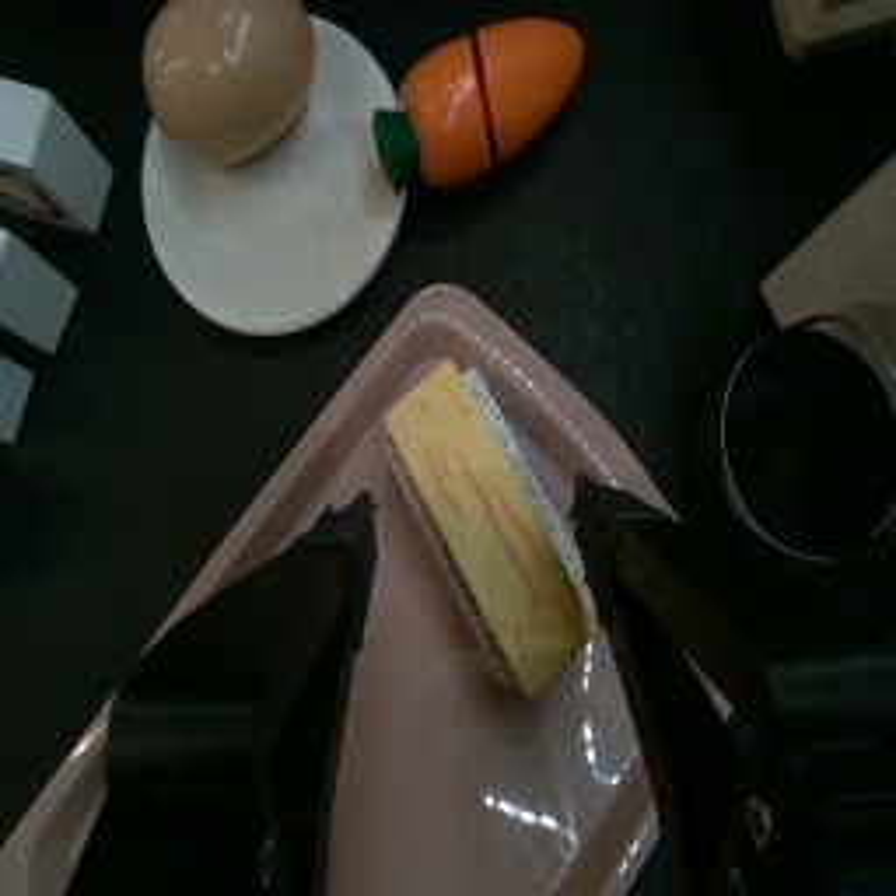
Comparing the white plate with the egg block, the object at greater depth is the white plate.
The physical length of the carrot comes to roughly 6.8 cm.
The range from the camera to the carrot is 19.1 cm.
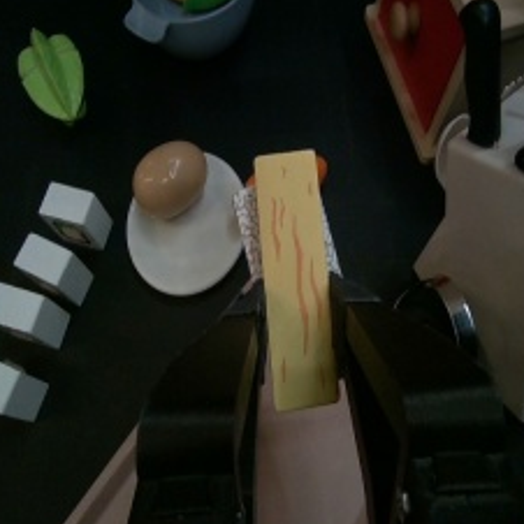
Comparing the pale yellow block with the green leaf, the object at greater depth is the green leaf.
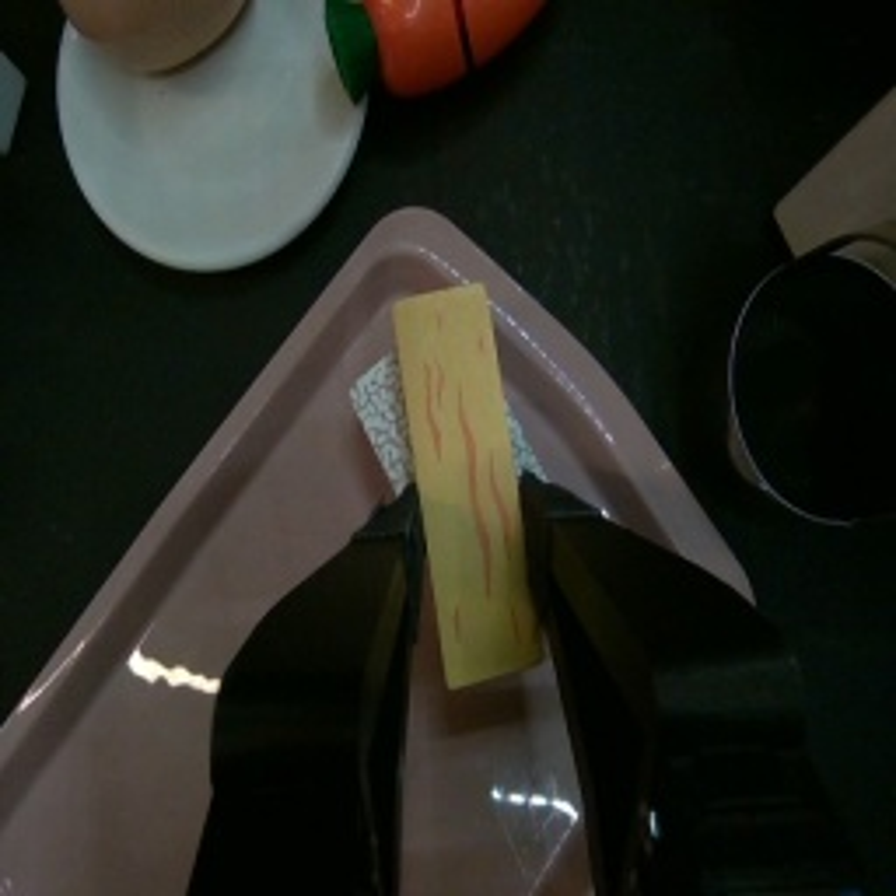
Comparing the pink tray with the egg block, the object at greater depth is the pink tray.
